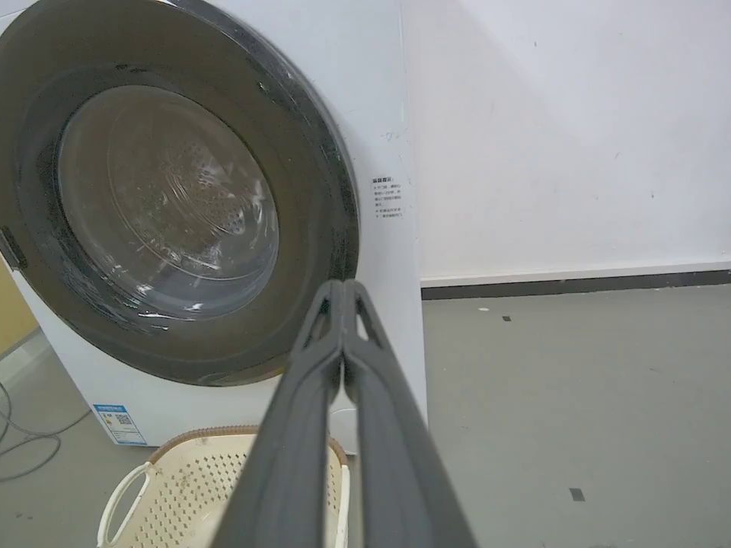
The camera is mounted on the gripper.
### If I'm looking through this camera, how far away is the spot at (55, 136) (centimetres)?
approximately 41.6 centimetres

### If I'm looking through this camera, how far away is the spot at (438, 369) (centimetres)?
approximately 84.1 centimetres

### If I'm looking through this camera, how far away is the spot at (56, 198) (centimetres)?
approximately 45.8 centimetres

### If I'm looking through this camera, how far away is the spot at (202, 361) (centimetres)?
approximately 51.4 centimetres

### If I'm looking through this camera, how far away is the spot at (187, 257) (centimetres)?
approximately 53.5 centimetres

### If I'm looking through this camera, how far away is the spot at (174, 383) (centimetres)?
approximately 59.4 centimetres

